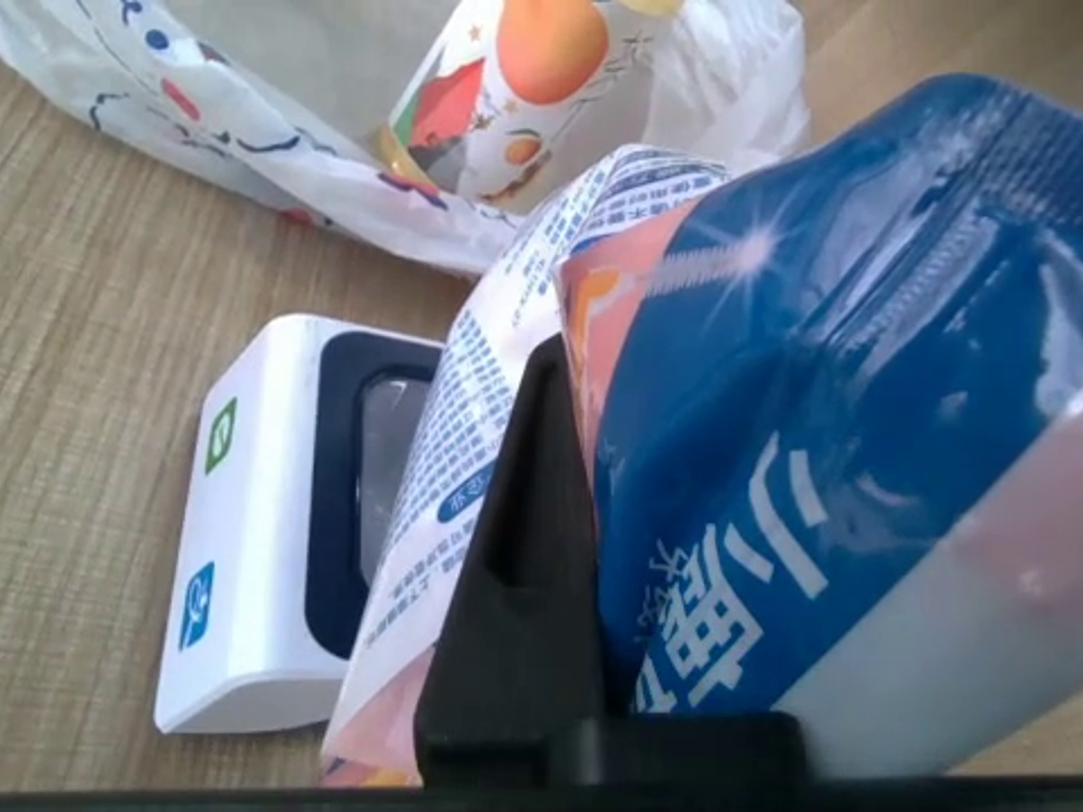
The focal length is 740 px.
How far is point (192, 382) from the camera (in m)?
0.22
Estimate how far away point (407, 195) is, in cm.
24.8
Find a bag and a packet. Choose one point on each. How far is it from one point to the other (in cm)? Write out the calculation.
Bag: at (244, 89), depth ≈ 21.2 cm
Packet: at (921, 348), depth ≈ 4.7 cm
Difference in the image plane ≈ 14.2 cm
Depth difference = 21.2 - 4.7 = 16.5 cm
Distance = √(difference in the image plane² + depth difference²) = √(14.2² + 16.5²) = 21.8 cm
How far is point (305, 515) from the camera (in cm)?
16.3
